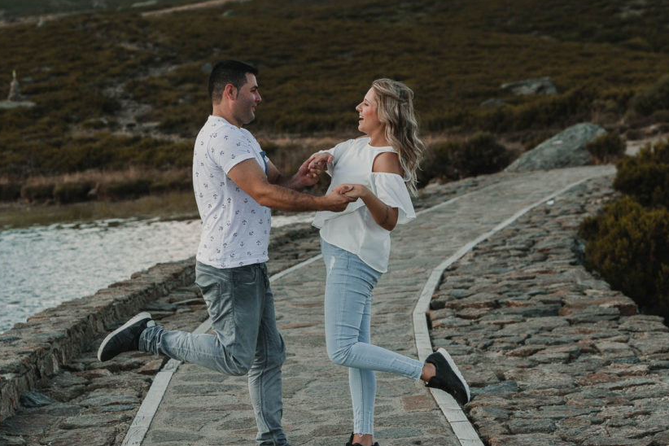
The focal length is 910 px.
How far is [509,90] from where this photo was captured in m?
50.0

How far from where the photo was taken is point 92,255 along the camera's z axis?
62.0 feet

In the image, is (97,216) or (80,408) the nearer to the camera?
(80,408)

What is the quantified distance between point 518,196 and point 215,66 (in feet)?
53.7

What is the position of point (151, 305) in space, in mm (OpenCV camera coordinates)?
(-2242, 1014, 11093)

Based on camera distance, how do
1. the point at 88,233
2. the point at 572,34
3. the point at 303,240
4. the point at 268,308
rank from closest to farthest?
the point at 268,308 < the point at 303,240 < the point at 88,233 < the point at 572,34

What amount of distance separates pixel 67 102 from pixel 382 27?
2861 centimetres

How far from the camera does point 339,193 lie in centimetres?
493

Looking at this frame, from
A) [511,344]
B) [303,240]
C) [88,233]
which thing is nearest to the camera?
[511,344]

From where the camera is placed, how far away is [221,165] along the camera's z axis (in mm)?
4953

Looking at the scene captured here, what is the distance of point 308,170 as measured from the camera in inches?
209

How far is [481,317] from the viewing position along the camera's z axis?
32.3 feet

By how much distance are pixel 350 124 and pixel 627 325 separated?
115 ft

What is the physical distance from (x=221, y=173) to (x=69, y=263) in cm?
1378

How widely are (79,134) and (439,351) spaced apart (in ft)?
137

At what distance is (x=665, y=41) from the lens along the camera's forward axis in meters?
65.5

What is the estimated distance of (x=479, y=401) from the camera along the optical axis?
691cm

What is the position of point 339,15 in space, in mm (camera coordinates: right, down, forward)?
(454, -18034, 78902)

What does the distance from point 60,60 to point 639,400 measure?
60342mm

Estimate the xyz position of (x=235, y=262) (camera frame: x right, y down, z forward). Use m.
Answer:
(-0.55, 0.22, 5.01)

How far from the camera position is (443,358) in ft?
17.7

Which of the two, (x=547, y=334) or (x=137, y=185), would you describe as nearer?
(x=547, y=334)

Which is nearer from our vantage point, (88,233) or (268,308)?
(268,308)
